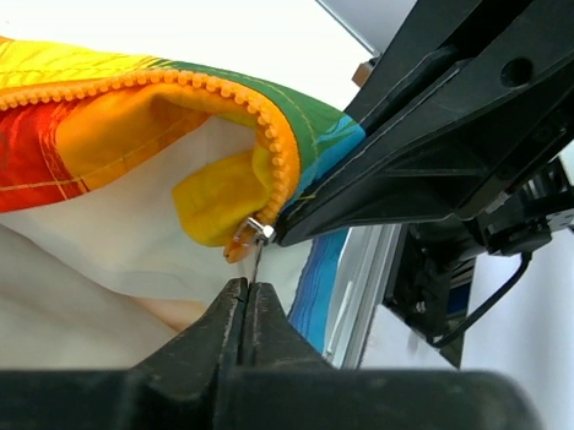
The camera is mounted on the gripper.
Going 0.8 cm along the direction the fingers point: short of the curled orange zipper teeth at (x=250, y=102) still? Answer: yes
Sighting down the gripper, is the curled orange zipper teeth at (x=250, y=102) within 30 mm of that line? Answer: no
